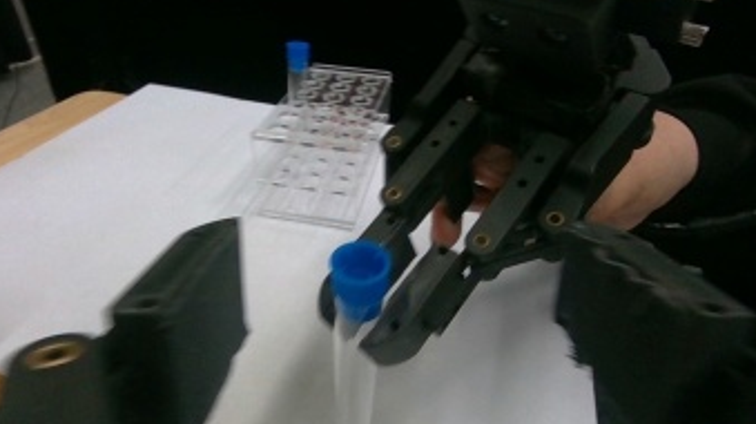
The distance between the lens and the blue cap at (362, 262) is 148 millimeters.
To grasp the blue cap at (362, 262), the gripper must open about 16 millimeters.
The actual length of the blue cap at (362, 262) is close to 24 millimeters.
